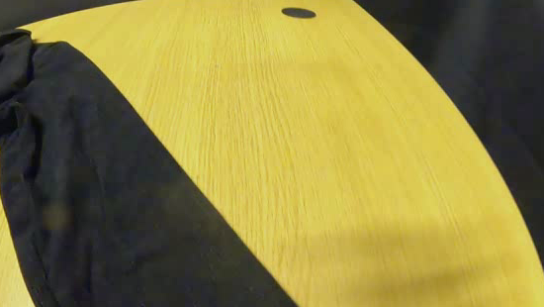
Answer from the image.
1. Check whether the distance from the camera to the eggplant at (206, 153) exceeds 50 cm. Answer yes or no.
not found
